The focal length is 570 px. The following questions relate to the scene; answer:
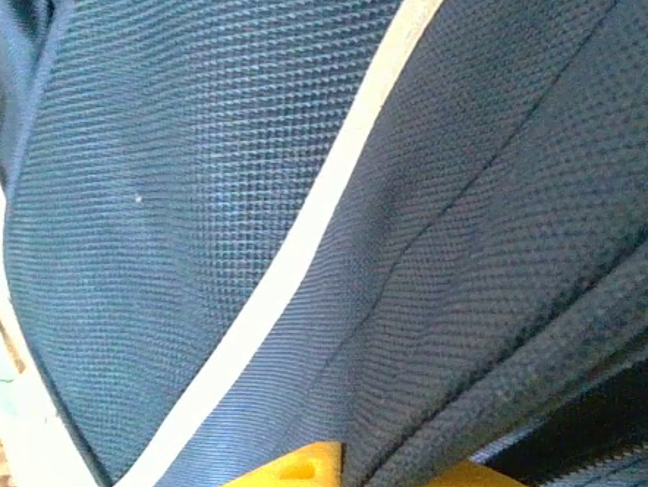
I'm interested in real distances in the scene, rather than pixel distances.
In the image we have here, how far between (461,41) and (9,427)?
2.308 ft

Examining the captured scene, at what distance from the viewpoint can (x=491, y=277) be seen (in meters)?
0.064

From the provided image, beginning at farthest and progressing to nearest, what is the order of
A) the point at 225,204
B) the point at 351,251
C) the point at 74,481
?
the point at 74,481 → the point at 225,204 → the point at 351,251

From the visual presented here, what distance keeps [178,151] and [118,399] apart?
0.285 feet

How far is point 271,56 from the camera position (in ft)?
0.403

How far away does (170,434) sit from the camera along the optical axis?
0.171 meters

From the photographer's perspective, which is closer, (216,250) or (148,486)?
(216,250)

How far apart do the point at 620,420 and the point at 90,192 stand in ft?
0.483

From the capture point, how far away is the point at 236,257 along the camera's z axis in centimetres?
14.1

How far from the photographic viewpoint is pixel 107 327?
17.9 cm

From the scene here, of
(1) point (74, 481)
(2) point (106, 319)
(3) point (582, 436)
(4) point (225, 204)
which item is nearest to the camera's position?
(3) point (582, 436)

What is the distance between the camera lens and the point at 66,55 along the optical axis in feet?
0.522

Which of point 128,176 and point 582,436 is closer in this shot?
point 582,436

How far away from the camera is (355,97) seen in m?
0.115

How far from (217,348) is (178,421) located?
0.032m

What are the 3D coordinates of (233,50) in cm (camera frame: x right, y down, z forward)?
(-2.0, -4.2, 12.7)

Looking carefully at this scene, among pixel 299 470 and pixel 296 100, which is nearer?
pixel 299 470

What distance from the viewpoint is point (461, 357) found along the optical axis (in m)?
0.064

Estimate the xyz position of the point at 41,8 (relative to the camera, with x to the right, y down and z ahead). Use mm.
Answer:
(-87, -72, 179)

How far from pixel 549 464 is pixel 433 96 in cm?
6.3

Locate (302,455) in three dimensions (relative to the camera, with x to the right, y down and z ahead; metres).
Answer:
(-0.003, 0.031, 0.083)

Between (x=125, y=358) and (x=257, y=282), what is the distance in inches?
2.50

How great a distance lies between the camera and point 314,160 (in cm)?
12.4
